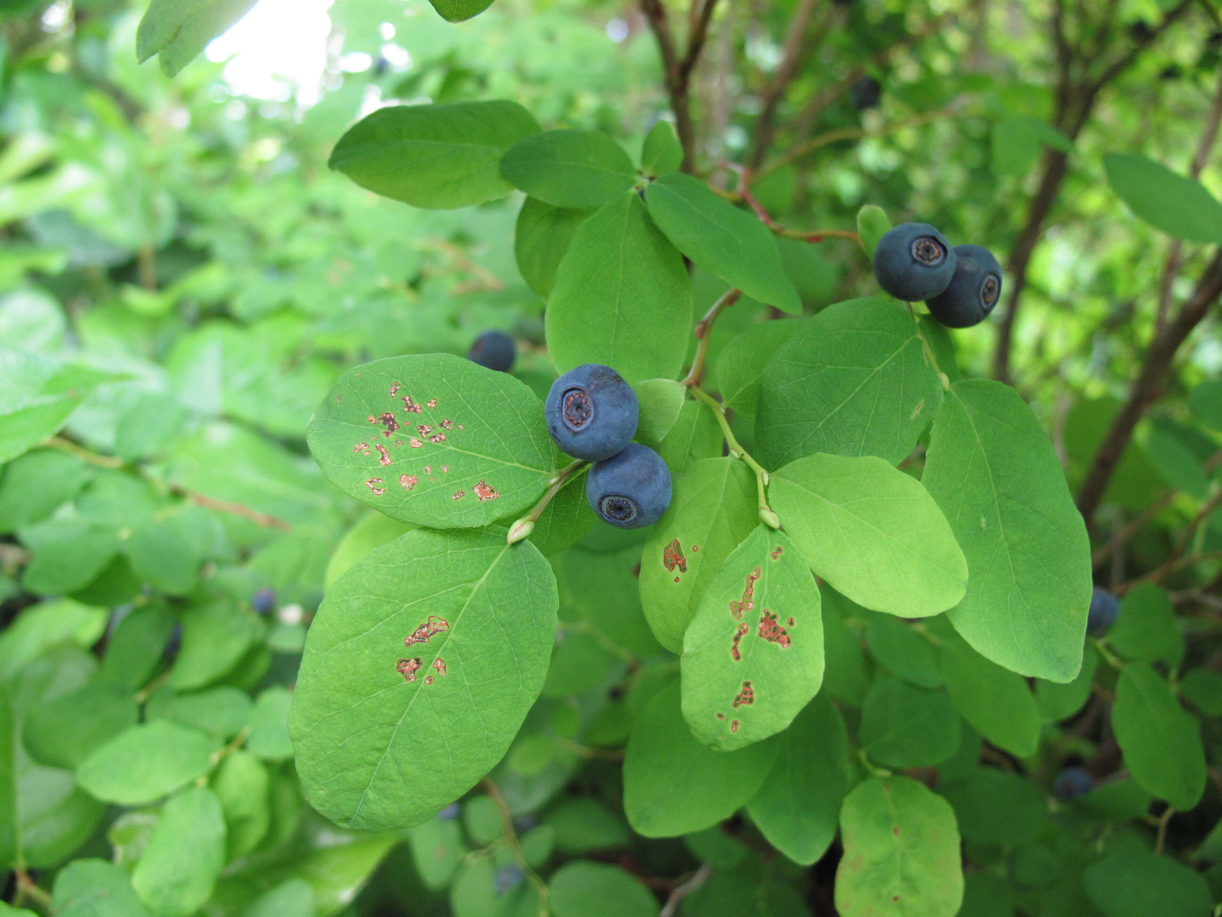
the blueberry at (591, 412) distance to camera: 9.6 centimetres
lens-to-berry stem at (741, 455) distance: 10.4 centimetres
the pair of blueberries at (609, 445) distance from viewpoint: 9.6 centimetres
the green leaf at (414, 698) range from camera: 9.4 centimetres
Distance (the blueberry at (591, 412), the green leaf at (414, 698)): 3.5 centimetres
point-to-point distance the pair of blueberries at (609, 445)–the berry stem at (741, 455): 1.8 centimetres
